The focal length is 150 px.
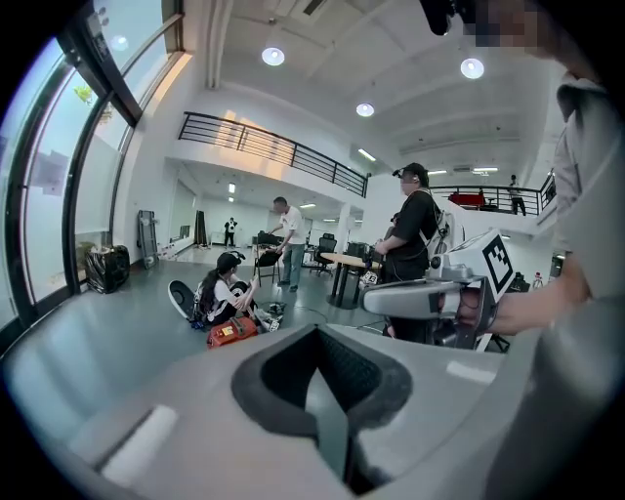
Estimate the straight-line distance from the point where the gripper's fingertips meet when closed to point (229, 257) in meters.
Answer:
1.37

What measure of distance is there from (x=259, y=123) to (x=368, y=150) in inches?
150.71

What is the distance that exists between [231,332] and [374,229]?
189.16 inches

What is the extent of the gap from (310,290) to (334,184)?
3381 mm

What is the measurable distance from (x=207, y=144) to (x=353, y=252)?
489.5 cm

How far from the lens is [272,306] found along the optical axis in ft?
5.52

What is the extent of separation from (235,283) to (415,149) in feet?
25.24

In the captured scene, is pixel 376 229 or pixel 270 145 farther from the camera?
pixel 376 229

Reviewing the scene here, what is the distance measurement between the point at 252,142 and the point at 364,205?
4100 millimetres

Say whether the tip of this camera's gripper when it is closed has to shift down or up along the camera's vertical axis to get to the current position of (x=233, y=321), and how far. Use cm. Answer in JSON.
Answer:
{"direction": "down", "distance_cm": 32.8}

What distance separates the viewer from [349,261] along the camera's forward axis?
2.02 m

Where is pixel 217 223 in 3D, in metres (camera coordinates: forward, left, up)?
(5.945, 4.534, 1.357)

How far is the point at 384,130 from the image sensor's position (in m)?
4.38

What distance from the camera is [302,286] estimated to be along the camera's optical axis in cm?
280.6

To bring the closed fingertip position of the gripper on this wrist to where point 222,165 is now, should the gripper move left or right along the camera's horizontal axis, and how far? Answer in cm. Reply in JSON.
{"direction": "left", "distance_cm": 212.9}

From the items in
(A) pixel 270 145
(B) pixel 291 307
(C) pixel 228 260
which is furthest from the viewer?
(A) pixel 270 145

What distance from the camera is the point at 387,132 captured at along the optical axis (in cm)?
442.9

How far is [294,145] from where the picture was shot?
355.0 centimetres

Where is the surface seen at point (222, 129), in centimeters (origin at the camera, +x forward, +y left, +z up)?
(254.5, 224.3, 293.3)

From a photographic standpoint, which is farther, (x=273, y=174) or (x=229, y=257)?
(x=273, y=174)

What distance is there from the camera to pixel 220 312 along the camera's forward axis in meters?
1.15

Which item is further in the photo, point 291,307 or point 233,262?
point 291,307

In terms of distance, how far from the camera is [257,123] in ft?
9.56

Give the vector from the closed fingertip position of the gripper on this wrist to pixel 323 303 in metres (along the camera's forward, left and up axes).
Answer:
(2.130, -0.099, -0.734)

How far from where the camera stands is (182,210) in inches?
155.08

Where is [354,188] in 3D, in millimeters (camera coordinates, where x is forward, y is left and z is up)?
(4979, -1327, 2293)

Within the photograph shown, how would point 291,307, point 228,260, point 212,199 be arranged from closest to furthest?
point 228,260 < point 291,307 < point 212,199
